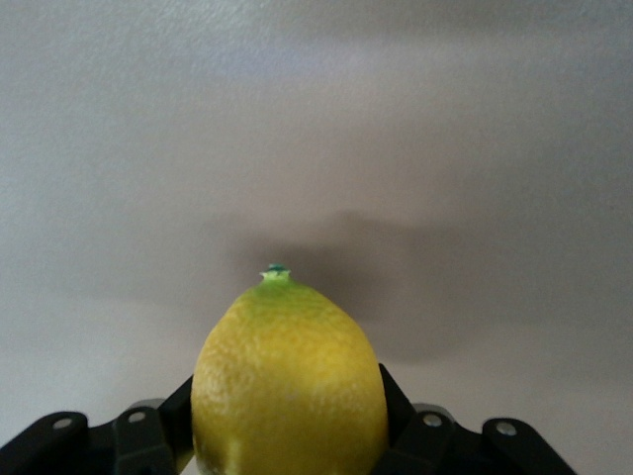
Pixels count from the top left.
Where along the depth axis is the yellow lemon at (289, 381), counting from the camera? Reply in plain English. The distance from the camera to the yellow lemon at (289, 381) is 4.0 in.
